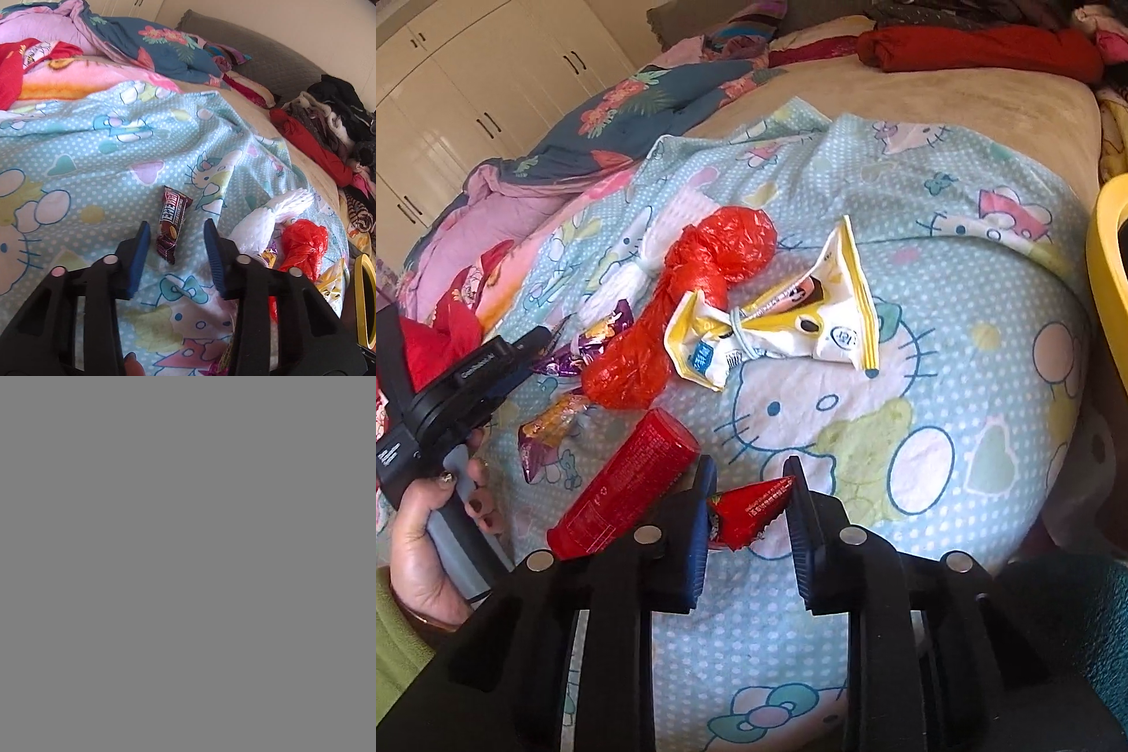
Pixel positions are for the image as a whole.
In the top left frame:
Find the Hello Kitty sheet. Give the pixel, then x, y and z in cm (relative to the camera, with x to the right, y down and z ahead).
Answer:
(59,161), at (-12.0, -2.4, 13.4)

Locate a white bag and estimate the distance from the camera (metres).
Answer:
(258,226), 0.149 metres

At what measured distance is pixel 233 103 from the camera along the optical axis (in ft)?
2.20

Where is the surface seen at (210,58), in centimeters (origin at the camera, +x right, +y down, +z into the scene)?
(12.2, -62.7, 69.9)

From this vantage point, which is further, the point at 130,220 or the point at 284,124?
the point at 284,124

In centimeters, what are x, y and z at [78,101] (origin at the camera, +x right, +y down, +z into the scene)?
(-13.6, -10.9, 17.4)

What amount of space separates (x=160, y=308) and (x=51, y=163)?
0.15 metres

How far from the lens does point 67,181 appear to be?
12.9 cm

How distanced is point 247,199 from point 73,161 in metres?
0.20

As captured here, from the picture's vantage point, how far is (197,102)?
36.9cm

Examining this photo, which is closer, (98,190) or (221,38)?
(98,190)

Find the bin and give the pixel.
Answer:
(367, 300)

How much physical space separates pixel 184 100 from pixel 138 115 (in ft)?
0.31

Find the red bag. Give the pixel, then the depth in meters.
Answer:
(302, 243), 0.161 meters

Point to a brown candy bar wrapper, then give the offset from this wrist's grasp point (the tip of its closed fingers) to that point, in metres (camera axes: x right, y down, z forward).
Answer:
[172,228], offset (-0.001, -0.002, -0.004)

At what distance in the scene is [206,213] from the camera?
0.15 m

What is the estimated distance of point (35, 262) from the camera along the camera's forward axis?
3.01 inches

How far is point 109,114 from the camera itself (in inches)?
7.24

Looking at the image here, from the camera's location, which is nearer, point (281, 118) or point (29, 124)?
point (29, 124)

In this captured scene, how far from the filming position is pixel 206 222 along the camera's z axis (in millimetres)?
118

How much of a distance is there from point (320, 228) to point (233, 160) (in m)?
0.15

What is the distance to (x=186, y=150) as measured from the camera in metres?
0.21
